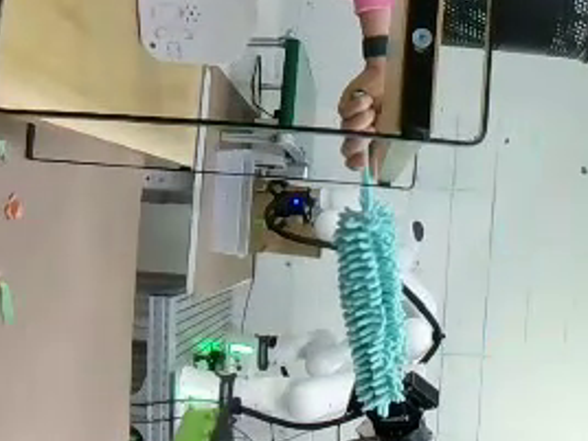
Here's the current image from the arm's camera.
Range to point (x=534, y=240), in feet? about 14 ft
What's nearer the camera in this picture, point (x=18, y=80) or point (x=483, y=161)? point (x=18, y=80)
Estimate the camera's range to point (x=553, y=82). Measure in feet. about 14 ft
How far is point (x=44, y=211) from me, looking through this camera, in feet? about 3 ft
